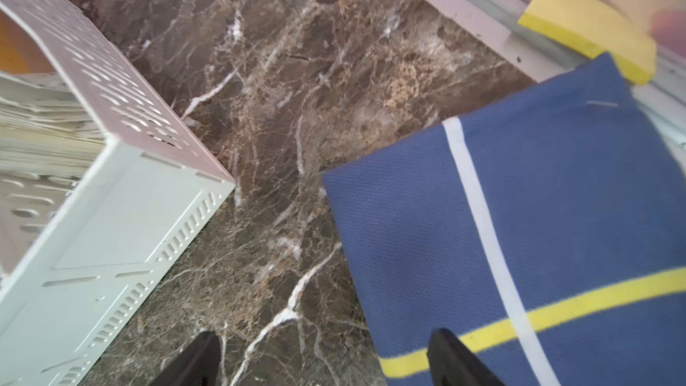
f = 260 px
Am I to the right of the blue cloth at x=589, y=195, meaning I should slide left? (Y/N)
N.
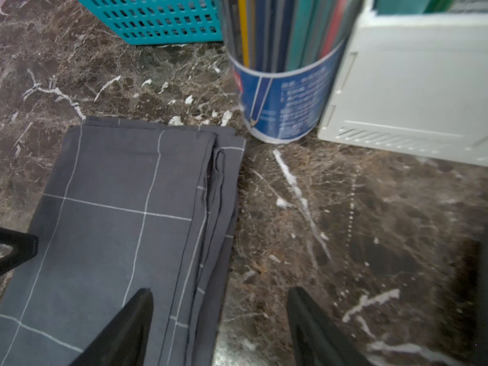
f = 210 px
Am I to the right of the teal basket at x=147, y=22, meaning I should slide left? (Y/N)
Y.
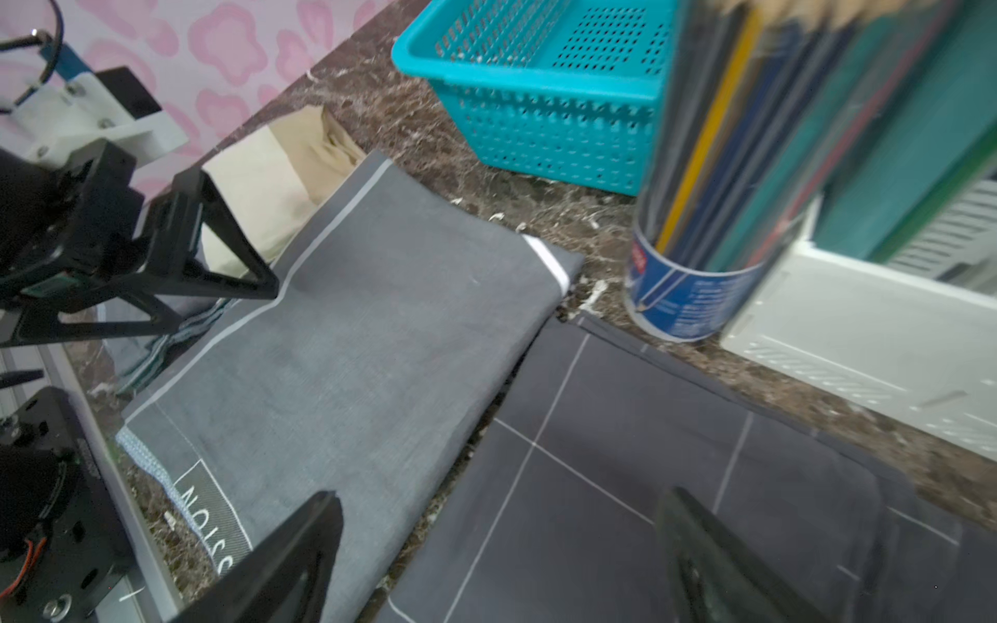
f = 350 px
Am I to the right of the teal basket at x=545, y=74, meaning I should slide left? (Y/N)
N.
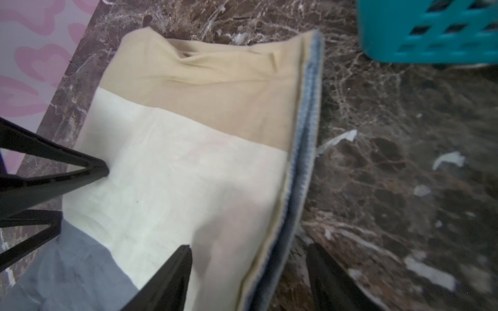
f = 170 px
Am I to the right of the teal basket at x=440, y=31, meaning I should slide left? (Y/N)
N.
